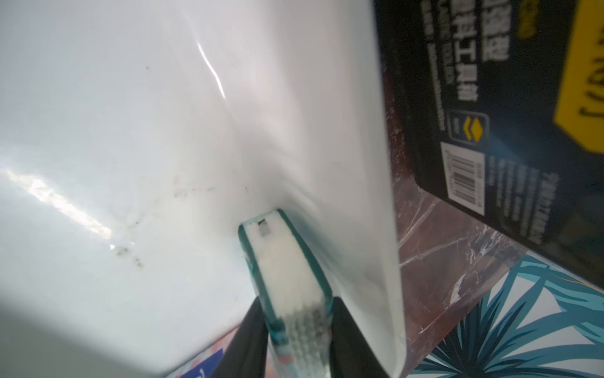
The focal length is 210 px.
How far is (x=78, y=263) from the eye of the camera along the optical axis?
0.08m

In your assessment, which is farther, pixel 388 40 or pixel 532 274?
pixel 532 274

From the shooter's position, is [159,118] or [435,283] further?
[435,283]

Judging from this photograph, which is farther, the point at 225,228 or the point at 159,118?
the point at 225,228

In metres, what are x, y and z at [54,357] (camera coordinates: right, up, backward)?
(-0.104, -0.069, -0.091)

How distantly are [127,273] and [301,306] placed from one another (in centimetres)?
7.7

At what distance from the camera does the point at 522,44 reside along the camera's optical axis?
5.6 cm

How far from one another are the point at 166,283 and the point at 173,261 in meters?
0.01

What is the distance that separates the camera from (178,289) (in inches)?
4.08

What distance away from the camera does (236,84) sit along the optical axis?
76 millimetres

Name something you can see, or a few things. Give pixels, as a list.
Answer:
- box (343,147)

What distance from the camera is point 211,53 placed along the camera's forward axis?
2.74 inches

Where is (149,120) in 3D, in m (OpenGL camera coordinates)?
(-0.050, 0.021, -0.072)

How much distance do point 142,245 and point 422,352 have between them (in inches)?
17.88

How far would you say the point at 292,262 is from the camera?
0.08m

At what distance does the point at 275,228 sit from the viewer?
0.10m

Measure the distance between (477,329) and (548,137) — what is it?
20.31 inches

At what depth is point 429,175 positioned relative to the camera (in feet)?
0.43
